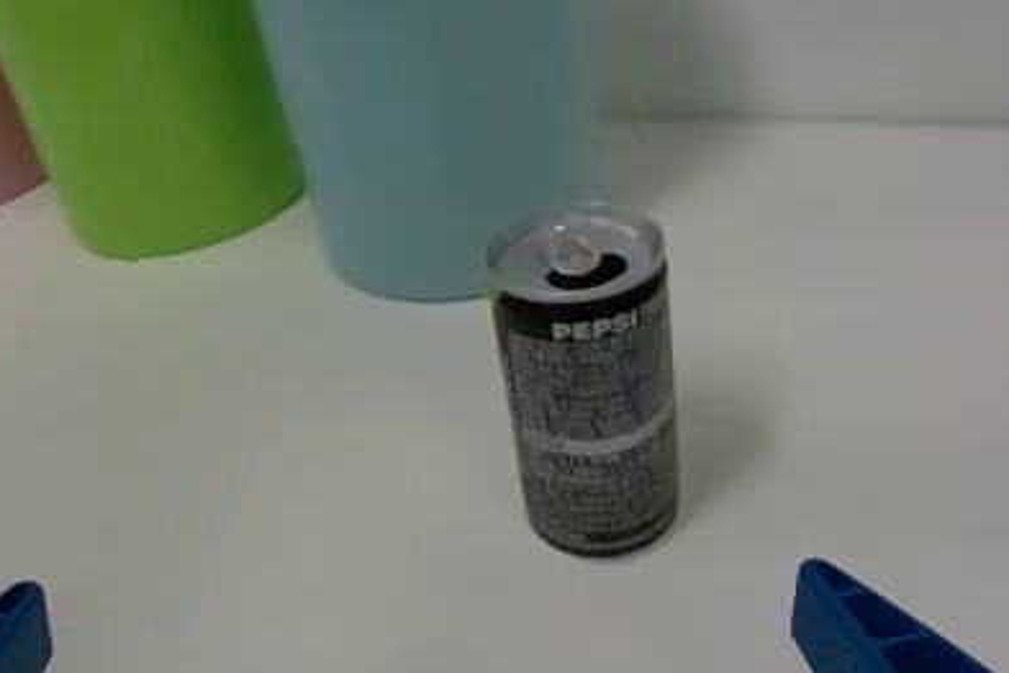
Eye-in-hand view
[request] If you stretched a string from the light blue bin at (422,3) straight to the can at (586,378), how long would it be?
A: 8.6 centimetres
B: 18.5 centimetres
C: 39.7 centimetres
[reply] B
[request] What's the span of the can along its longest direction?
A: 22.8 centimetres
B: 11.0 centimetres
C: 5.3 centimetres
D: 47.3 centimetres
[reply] B
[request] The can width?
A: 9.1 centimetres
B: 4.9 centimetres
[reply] B
